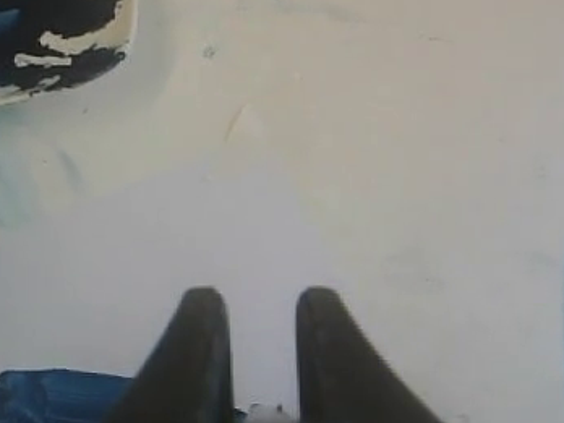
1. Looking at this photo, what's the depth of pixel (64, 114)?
0.384 m
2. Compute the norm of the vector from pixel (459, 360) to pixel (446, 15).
0.197 m
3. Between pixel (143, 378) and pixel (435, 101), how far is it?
0.355 m
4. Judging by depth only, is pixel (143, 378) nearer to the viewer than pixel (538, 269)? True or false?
True
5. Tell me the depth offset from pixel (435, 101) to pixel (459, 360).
-0.058 m
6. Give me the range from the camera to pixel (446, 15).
0.452 m
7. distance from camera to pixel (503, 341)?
0.375 m
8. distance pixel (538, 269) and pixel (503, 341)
0.042 m
